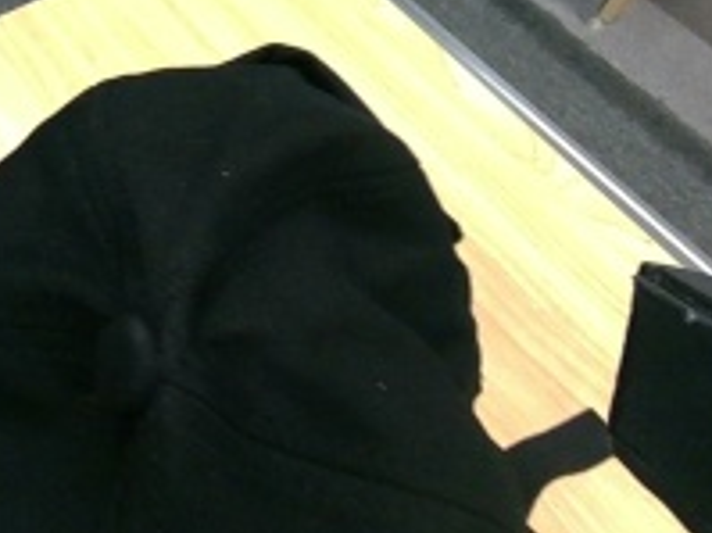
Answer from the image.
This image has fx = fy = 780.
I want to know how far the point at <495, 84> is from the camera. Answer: 140.3 centimetres
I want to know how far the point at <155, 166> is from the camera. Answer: 15.6 centimetres
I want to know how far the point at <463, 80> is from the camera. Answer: 55.0 centimetres
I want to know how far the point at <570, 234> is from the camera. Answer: 51.2 centimetres
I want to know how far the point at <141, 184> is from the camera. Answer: 15.3 centimetres
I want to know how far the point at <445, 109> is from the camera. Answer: 53.5 centimetres
